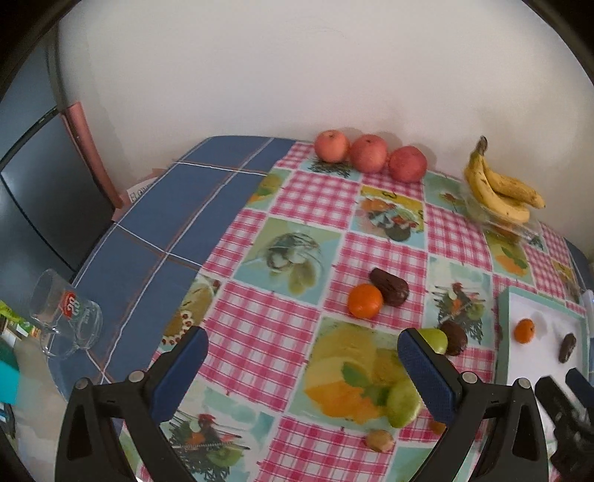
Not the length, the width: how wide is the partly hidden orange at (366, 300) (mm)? 39 millimeters
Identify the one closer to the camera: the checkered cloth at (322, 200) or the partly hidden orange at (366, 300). the partly hidden orange
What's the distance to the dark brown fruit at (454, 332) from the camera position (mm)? 199 millimeters
